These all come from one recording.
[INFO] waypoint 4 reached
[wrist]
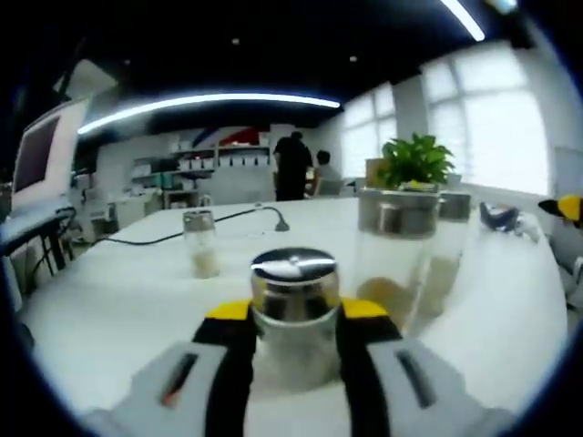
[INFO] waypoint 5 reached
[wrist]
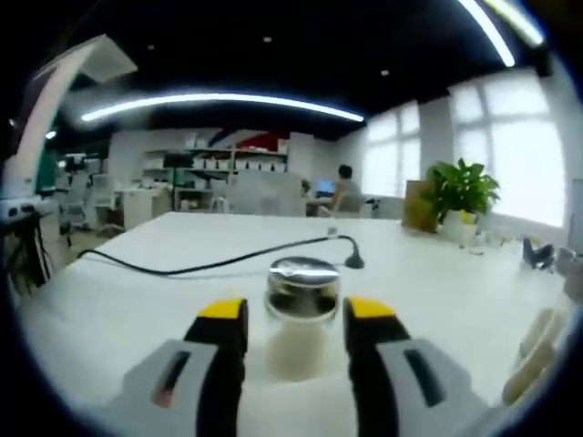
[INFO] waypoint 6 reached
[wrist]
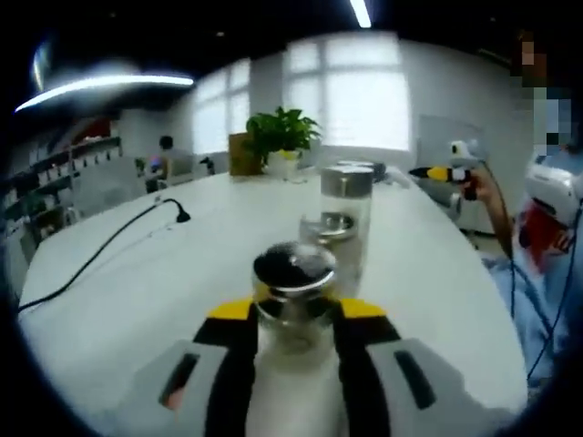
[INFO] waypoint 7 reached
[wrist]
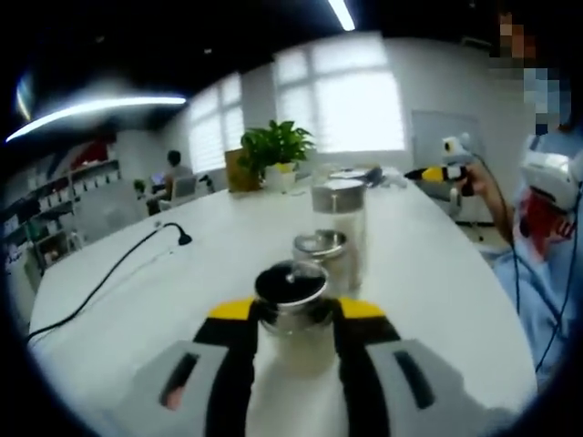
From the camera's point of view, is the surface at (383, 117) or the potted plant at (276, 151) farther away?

surface at (383, 117)

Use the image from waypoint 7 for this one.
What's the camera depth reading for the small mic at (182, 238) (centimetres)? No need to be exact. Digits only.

39

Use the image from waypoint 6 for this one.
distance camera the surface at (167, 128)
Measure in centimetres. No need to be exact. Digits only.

388

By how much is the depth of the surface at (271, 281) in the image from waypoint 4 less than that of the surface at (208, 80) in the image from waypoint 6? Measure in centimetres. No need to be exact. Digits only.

280

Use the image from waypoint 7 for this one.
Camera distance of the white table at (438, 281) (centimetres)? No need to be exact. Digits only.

18

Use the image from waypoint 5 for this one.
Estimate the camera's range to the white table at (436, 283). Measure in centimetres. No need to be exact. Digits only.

26

